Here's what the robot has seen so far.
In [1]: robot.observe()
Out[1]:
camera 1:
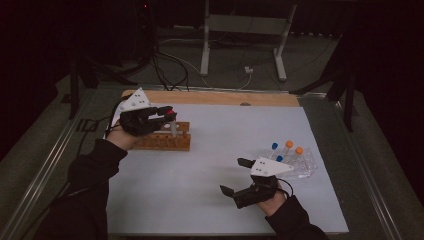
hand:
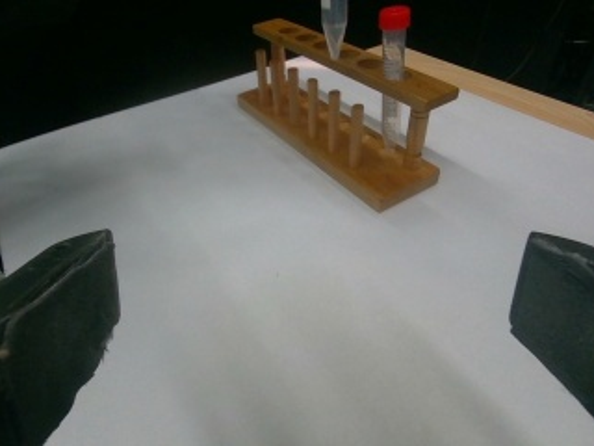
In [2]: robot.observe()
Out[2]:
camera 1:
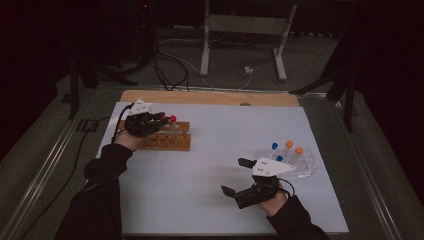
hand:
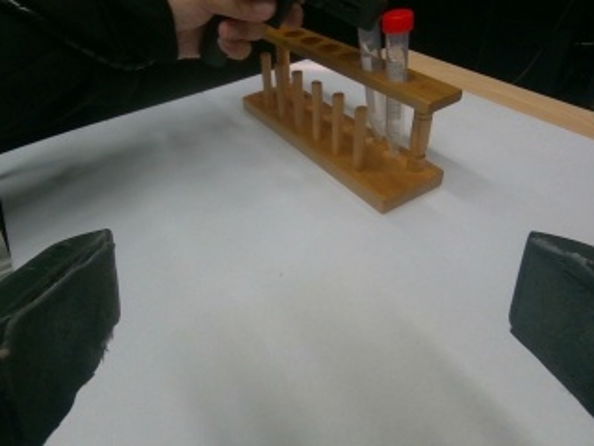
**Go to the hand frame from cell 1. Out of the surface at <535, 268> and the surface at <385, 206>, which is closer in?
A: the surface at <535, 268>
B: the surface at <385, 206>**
A

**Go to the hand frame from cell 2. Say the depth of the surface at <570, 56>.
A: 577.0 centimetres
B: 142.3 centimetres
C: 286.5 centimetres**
B

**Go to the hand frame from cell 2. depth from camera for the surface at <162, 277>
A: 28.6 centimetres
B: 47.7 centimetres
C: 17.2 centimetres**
A

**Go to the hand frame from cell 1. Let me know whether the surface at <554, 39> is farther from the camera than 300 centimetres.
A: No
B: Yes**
A

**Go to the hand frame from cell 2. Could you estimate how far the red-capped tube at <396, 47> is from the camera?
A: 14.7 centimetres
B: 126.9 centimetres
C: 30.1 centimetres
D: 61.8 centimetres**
C

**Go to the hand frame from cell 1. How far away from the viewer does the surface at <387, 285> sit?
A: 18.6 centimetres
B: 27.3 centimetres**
B

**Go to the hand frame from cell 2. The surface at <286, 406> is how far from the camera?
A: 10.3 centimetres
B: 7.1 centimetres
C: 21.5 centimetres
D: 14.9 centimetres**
C

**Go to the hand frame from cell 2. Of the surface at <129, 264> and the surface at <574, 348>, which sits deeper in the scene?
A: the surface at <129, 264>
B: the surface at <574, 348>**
A

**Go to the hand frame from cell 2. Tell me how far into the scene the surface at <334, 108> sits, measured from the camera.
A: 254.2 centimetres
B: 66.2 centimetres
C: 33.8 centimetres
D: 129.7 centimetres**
C

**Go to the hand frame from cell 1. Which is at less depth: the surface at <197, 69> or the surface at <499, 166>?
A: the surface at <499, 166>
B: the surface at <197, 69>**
A

